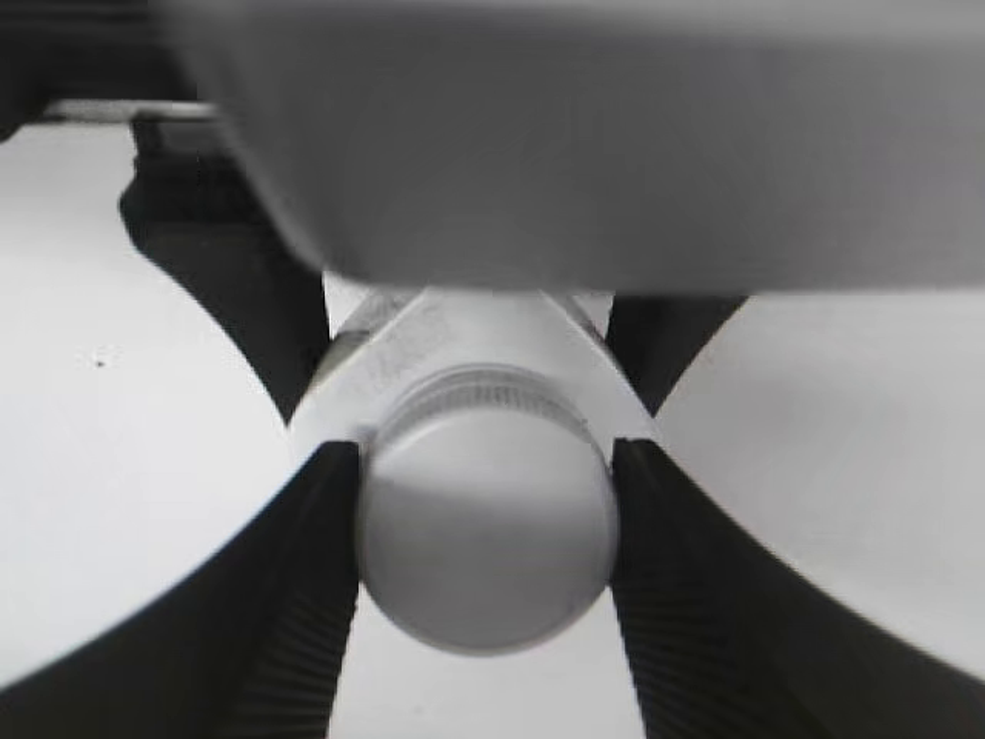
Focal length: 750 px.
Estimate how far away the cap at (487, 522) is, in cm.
11.1
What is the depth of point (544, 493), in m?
0.106
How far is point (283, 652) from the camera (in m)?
0.078
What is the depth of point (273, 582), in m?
0.079
